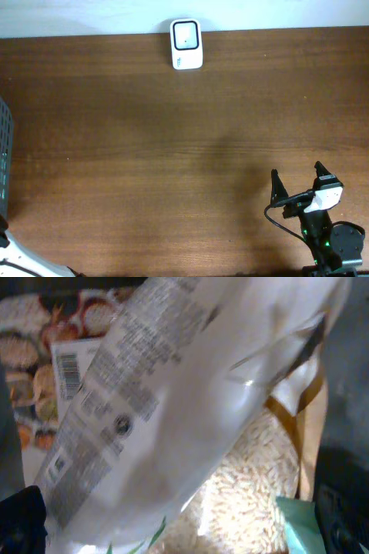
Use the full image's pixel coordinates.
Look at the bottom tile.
How far must you still advance to be level with the grain packet at (30,343)? Roughly is fine. Tell me briefly.
Answer:
About 0.06 m.
What horizontal-and-vertical displacement aligns the gripper with the teal packet at (295,529)? Roughly is fine. Tell me briefly.
Answer:
Approximately 0.04 m right and 0.01 m down.
Is the grain packet at (30,343) to your left, gripper-wise? Answer yes or no.
Answer:
Yes
Up-down offset from the TCP line to the grain packet at (30,343), per the wrist camera? Roughly is fine. Tell me briefly.
Answer:
Moving 0.04 m up aligns it.
